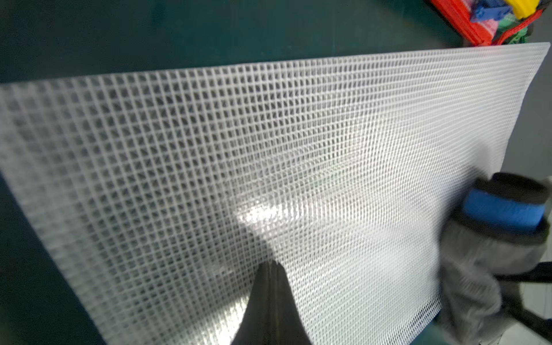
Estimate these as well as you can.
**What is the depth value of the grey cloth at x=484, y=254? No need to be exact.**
Looks like 14 cm.

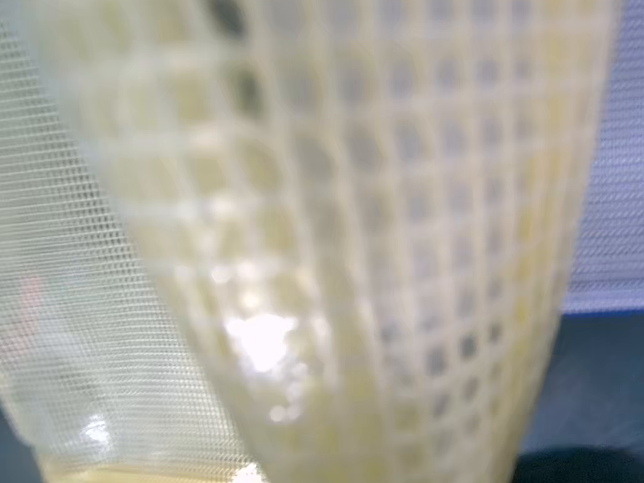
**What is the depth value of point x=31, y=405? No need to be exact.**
Looks like 23 cm.

